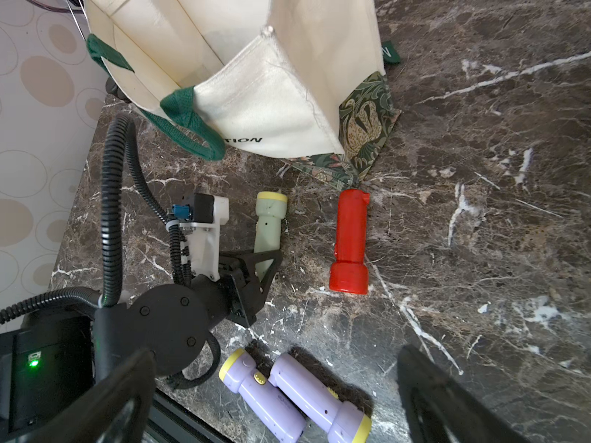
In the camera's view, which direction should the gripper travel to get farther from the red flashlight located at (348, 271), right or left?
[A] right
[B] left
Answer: B
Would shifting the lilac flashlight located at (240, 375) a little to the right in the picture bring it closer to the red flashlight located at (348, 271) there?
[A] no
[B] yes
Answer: B
